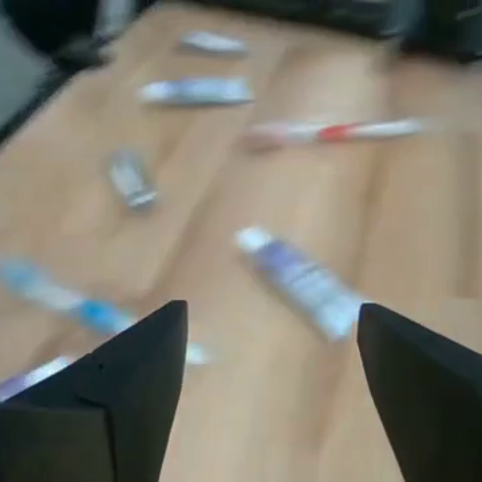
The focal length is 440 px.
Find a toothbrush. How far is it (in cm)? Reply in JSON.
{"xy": [267, 135], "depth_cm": 40.0}
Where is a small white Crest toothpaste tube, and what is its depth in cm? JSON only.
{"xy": [193, 91], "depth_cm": 42.5}
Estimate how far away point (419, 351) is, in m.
0.077
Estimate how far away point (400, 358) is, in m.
0.084
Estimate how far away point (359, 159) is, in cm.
39.6
